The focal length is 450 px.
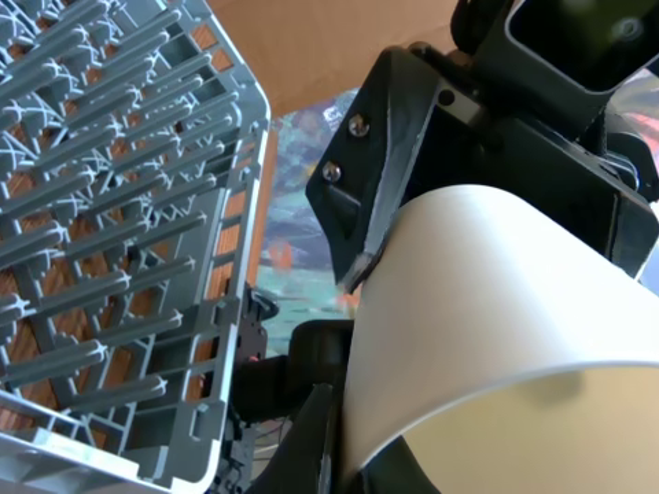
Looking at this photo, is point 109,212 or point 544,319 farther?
point 109,212

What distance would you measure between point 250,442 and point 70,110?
14.47 inches

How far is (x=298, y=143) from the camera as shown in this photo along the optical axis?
0.855m

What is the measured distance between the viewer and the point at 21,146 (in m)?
0.349

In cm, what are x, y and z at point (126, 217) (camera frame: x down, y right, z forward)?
(-2.8, -19.1, 42.7)

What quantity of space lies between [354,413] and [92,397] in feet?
1.045

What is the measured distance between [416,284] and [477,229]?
2.1 cm

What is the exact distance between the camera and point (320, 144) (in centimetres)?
85.1

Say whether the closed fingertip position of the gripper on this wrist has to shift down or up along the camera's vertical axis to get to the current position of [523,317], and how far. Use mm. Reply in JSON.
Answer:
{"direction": "up", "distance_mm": 23}

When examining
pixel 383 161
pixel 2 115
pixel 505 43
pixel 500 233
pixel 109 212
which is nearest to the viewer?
pixel 500 233

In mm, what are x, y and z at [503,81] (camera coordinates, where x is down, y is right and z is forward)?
(-60, 63, 158)

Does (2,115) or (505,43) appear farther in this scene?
(2,115)

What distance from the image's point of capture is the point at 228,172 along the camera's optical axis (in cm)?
53.7

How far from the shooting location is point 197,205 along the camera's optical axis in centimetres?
51.4

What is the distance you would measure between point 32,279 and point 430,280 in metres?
0.337

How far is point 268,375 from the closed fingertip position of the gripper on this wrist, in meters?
0.355

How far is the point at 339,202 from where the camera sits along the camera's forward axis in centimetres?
15.2

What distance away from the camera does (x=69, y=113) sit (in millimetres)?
411

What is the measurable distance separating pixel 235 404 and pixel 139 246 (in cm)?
18.0

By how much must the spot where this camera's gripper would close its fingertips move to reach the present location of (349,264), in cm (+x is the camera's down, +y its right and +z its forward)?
(-2.9, 0.3, 2.4)

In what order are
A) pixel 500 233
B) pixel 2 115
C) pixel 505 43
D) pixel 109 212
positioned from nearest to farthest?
pixel 500 233, pixel 505 43, pixel 2 115, pixel 109 212

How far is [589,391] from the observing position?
0.105 meters

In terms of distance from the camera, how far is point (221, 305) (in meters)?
0.398

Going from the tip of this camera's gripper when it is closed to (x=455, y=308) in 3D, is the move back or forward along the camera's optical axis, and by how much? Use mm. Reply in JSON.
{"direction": "back", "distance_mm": 19}

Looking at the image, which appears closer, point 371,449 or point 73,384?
point 371,449

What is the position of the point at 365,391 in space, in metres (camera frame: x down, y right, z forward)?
(0.024, 0.006, 0.072)
